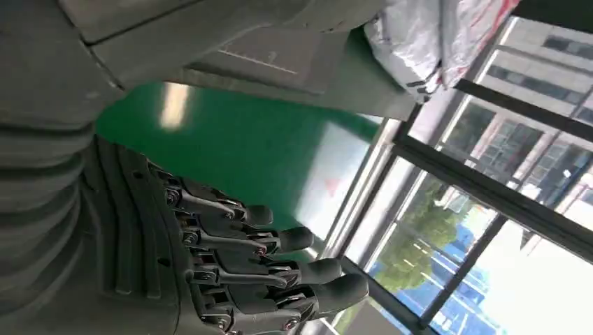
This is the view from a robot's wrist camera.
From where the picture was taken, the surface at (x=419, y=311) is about 2.50 m away.
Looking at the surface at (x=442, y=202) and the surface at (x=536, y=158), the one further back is the surface at (x=442, y=202).
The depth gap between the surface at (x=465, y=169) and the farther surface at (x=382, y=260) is 0.40 m.
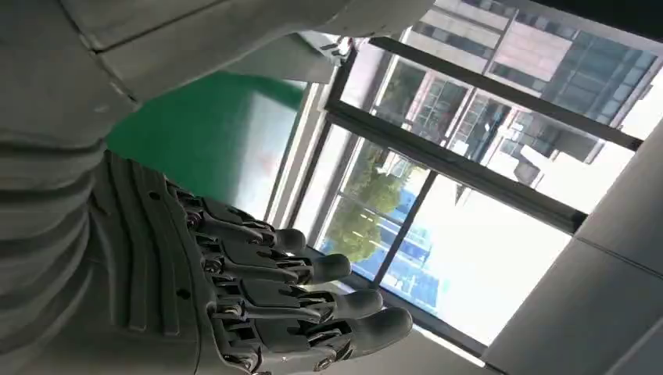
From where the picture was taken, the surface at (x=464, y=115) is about 2.47 m away.
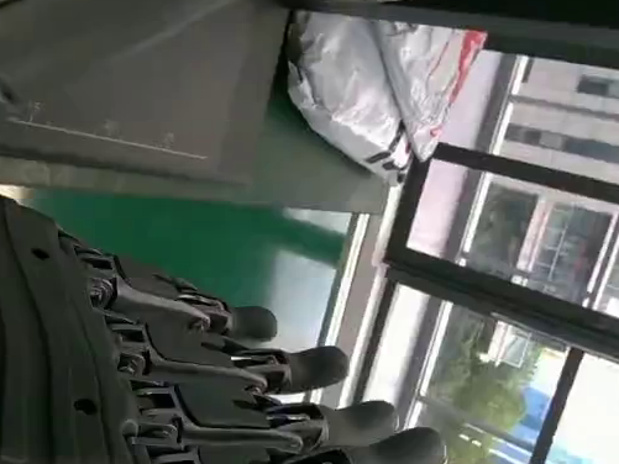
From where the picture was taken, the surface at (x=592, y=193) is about 2.41 m away.
